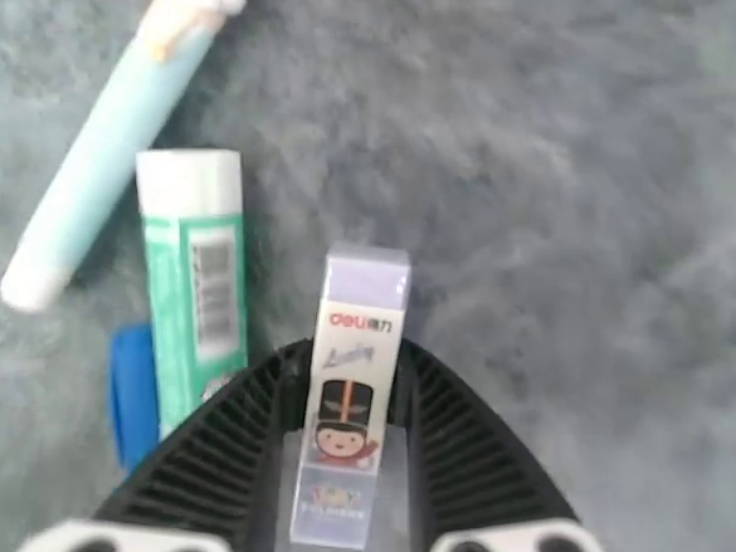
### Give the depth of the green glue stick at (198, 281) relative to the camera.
The range from the camera to the green glue stick at (198, 281) is 4.6 inches.

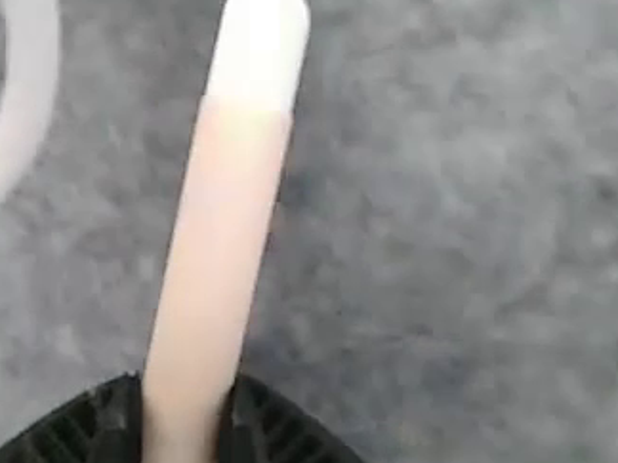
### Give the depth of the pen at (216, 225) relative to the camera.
The range from the camera to the pen at (216, 225) is 4.6 inches.

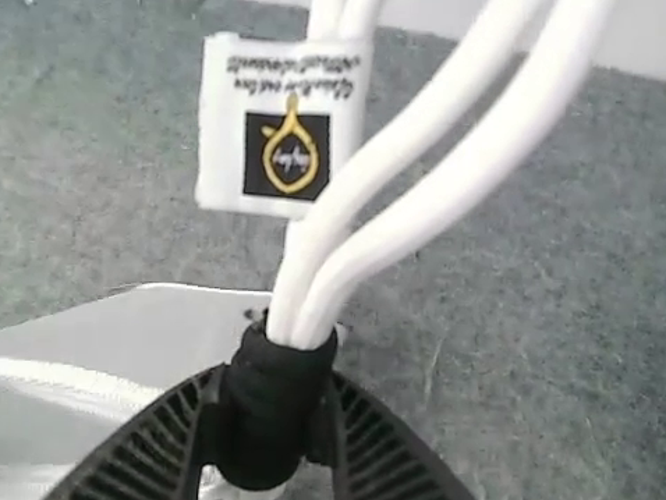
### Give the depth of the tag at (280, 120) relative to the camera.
The range from the camera to the tag at (280, 120) is 4.2 inches.

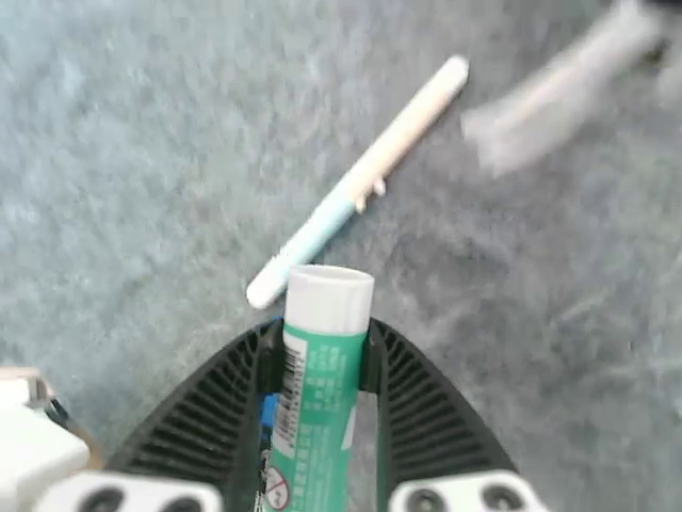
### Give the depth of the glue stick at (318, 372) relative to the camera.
The range from the camera to the glue stick at (318, 372) is 4.6 inches.

